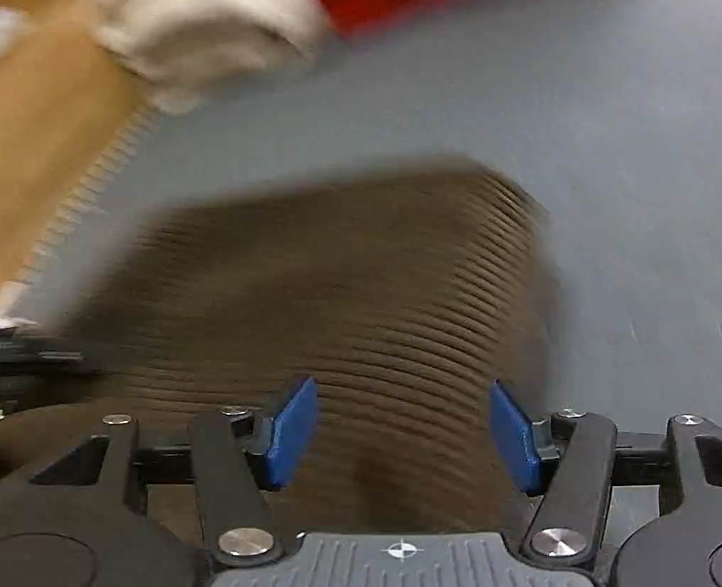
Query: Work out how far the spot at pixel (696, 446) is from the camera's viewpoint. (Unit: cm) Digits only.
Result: 7.6
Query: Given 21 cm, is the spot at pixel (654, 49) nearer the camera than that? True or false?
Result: False
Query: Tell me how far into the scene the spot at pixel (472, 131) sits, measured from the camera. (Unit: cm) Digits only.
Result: 53.7
